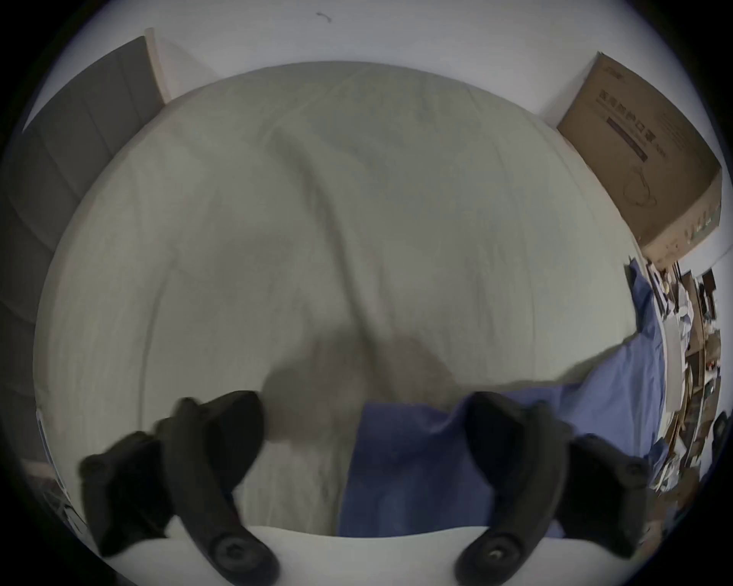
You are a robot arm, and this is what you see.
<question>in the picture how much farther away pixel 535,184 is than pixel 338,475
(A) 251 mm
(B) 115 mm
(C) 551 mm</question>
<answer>(B)</answer>
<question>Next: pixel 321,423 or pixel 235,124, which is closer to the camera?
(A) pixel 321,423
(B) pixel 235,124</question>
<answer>(A)</answer>
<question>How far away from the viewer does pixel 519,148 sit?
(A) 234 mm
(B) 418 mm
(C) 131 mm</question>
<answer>(A)</answer>
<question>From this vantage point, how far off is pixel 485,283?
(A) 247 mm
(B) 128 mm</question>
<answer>(B)</answer>
